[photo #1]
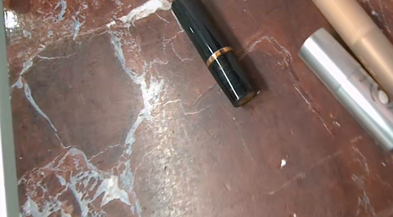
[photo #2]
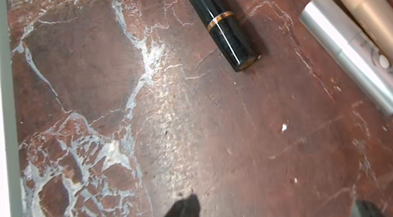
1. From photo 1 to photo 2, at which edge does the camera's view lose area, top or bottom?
Top
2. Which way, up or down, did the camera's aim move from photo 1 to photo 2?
Down
